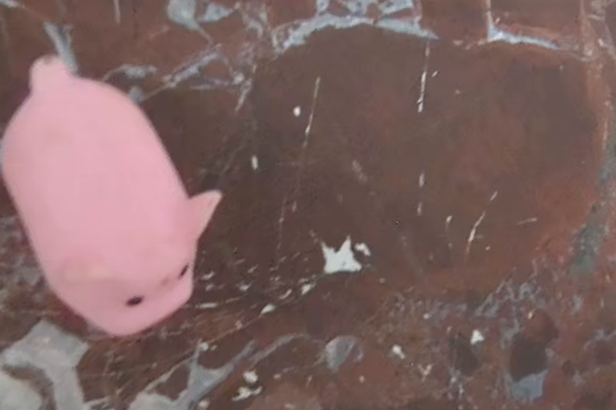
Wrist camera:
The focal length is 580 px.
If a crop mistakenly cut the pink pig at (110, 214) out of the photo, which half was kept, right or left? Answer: right
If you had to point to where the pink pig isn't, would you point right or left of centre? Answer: right
